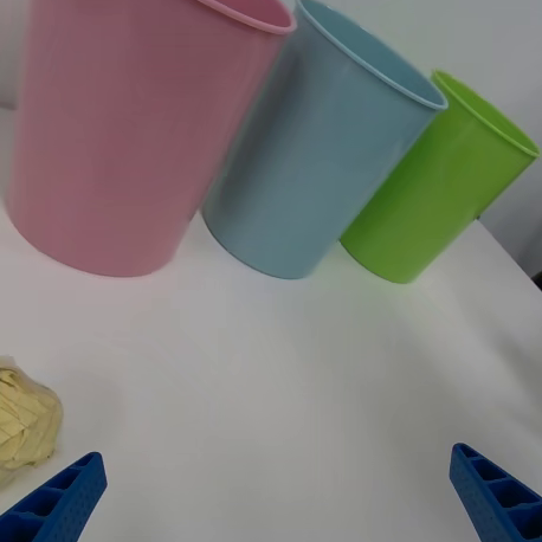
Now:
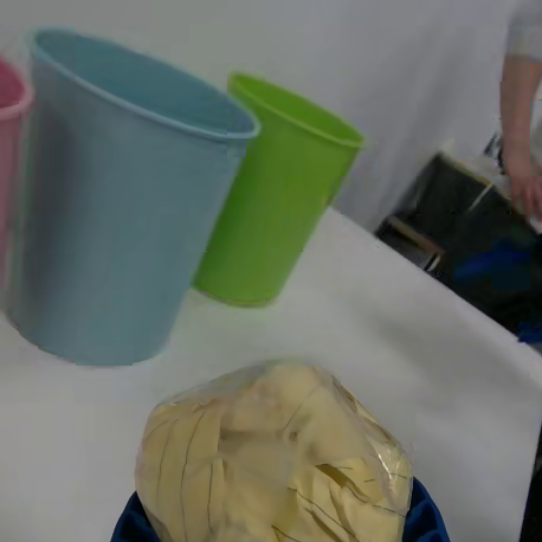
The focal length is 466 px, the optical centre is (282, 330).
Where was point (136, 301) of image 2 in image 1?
[301, 221]
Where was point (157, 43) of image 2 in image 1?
[381, 34]
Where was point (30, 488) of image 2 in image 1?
[186, 321]
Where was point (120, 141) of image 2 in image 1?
[337, 82]
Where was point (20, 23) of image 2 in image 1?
out of view
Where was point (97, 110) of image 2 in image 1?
[329, 55]
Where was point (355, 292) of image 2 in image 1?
[486, 306]
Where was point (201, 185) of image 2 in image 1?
[386, 136]
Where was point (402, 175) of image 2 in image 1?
out of view
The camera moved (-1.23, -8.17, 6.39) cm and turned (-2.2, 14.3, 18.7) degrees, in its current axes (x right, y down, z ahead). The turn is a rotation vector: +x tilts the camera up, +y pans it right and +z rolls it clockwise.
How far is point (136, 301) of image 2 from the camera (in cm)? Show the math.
In image 1: (301, 221)
Lens distortion: small
With the camera's turn undone = (301, 221) rotated by (2.2, -14.3, -18.7) degrees = (144, 218)
Disparity in y = 218 - 301 = -83 px
Pixels from centre = 218 - 330 = -112 px
Depth = (focal length * move down - pixels from centre * move ahead) / disparity = (466 * (-8.17) - (-112) * 6.39) / (-83) = (-3807.22 - (-715.68)) / (-83) = -3091.54 / (-83) = 37.2 cm
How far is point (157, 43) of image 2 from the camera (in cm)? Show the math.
In image 1: (381, 34)
Lens distortion: small
With the camera's turn undone = (381, 34) rotated by (2.2, -14.3, -18.7) degrees = (161, 9)
Disparity in y = 9 - 43 = -34 px
Pixels from centre = 9 - 330 = -321 px
Depth = (focal length * move down - pixels from centre * move ahead) / disparity = (466 * (-8.17) - (-321) * 6.39) / (-34) = (-3807.22 - (-2051.19)) / (-34) = -1756.03 / (-34) = 51.6 cm
